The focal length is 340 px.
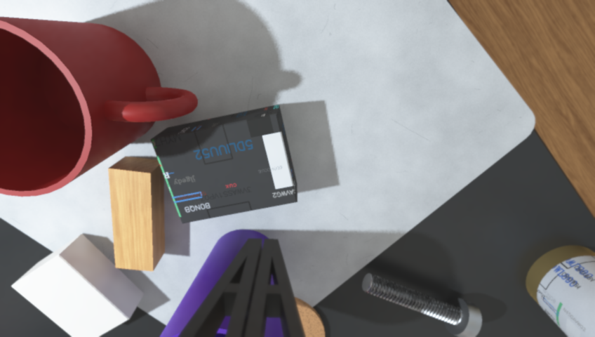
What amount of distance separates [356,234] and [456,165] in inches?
3.72

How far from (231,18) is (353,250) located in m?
0.200

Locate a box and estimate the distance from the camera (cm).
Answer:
[227, 164], 22.0 cm

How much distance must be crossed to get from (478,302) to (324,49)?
0.262 m

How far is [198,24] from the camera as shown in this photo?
0.219 meters

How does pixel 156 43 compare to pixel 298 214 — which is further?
pixel 298 214

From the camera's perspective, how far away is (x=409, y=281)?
0.976 ft

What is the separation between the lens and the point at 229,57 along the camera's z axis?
22.7cm

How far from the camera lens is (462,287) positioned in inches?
11.82

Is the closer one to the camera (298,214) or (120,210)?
(120,210)

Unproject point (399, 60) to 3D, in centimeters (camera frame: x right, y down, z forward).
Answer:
(6.9, -7.3, 22.8)

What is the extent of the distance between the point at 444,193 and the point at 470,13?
28.37 inches

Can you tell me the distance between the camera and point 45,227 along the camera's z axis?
273mm

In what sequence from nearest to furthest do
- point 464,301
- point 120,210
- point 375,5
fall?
point 375,5 < point 120,210 < point 464,301

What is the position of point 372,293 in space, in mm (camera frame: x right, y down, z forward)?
(61, 101, 273)

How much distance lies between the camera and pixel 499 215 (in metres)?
0.274

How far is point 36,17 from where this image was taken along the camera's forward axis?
21.7 cm

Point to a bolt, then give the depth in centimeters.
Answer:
(455, 314), 28.4 centimeters

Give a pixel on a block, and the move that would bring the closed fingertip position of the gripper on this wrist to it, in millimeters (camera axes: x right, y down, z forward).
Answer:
(137, 213), offset (-103, 7, 132)

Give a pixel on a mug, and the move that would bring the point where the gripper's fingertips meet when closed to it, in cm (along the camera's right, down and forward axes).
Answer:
[54, 106], offset (-15.8, -6.8, 12.6)

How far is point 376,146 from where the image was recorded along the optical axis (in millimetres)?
250
